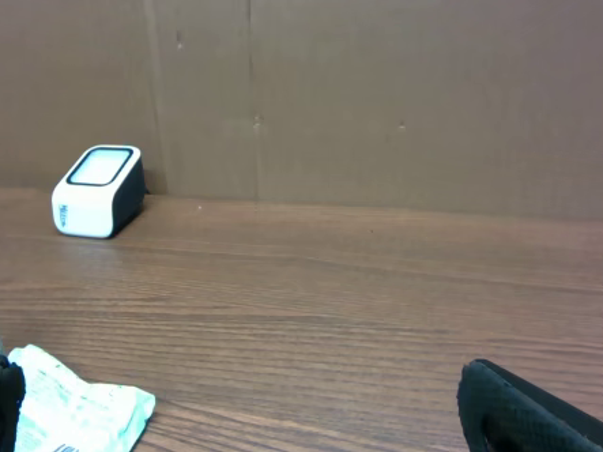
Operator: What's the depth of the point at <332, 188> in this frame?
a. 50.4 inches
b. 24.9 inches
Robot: b
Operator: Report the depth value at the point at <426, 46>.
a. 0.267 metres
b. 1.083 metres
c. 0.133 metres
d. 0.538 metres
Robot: d
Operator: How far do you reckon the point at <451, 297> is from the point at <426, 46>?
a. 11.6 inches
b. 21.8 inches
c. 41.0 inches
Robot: a
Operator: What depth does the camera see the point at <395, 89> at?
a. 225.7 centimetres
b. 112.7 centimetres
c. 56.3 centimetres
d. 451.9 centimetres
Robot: c
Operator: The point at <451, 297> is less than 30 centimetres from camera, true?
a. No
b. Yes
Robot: a
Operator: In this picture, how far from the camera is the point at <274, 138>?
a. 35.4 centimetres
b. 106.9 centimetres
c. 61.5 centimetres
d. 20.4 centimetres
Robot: c
